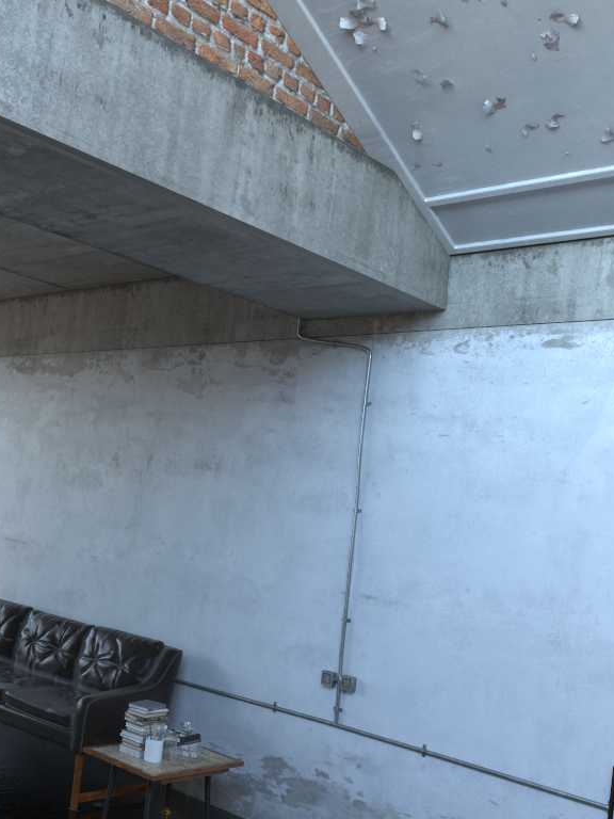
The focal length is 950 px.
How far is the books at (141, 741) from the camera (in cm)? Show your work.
Edge pixels: (121, 734), (163, 740)
Physical size ≈ 27.0 cm
Size in the image = √((163 − 121)² + (740 − 734)²) = 42 px
Depth = focal length × physical size / size in the image = 950 × 27.0 / 42 = 610.7 cm
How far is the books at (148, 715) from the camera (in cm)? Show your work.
Edge pixels: (125, 715), (166, 714)
Physical size ≈ 26.7 cm
Size in the image = √((166 − 125)² + (715 − 714)²) = 41 px
Depth = focal length × physical size / size in the image = 950 × 26.7 / 41 = 618.7 cm
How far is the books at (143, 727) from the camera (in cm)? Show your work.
Edge pixels: (125, 726), (166, 727)
Physical size ≈ 26.7 cm
Size in the image = √((166 − 125)² + (727 − 726)²) = 41 px
Depth = focal length × physical size / size in the image = 950 × 26.7 / 41 = 618.7 cm
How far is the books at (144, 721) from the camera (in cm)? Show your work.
Edge pixels: (124, 719), (169, 721)
Physical size ≈ 28.6 cm
Size in the image = √((169 − 124)² + (721 − 719)²) = 45 px
Depth = focal length × physical size / size in the image = 950 × 28.6 / 45 = 603.8 cm
